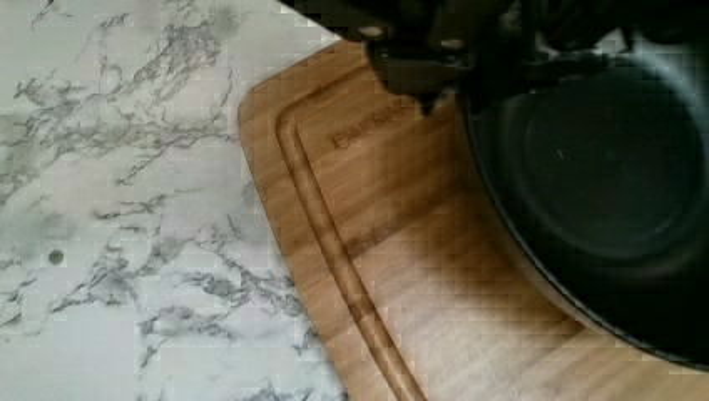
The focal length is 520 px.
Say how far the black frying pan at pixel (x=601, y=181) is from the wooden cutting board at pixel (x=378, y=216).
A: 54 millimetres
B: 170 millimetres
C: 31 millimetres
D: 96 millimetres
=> D
